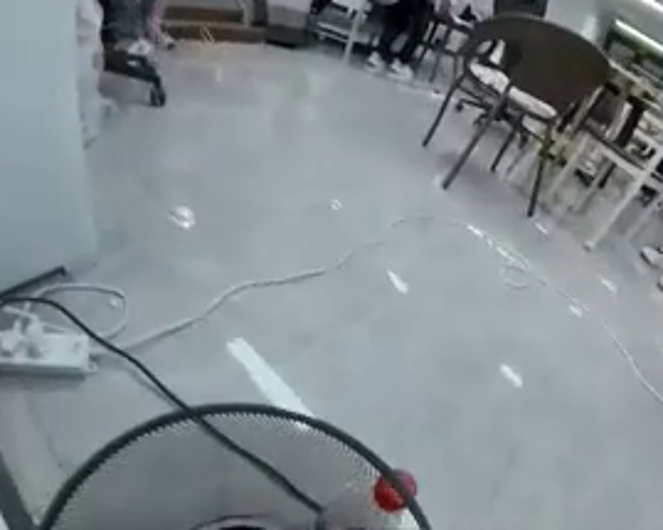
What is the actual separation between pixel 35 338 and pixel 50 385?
0.073 m

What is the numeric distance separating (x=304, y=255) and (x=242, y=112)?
36.01 inches

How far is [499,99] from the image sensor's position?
1.259 meters

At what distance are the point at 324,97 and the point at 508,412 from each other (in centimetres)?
178.1

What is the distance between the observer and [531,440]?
1.884ft

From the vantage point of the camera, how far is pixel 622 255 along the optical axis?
5.003ft

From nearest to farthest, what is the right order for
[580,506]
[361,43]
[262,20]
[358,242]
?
1. [580,506]
2. [358,242]
3. [262,20]
4. [361,43]

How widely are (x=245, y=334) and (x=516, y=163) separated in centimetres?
186.1

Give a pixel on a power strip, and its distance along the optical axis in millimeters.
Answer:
[33,348], 461 millimeters

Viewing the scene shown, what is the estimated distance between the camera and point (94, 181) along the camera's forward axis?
875 mm

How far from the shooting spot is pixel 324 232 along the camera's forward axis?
0.923m

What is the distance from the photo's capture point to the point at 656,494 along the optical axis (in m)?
0.516

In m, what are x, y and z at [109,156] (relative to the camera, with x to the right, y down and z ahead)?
(-0.619, -0.324, 0.987)

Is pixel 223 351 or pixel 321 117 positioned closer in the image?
pixel 223 351

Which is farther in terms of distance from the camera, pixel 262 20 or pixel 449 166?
pixel 262 20

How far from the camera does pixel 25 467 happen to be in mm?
364

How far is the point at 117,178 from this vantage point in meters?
0.904

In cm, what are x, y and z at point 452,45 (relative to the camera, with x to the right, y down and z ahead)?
(124.3, -242.3, 376.3)
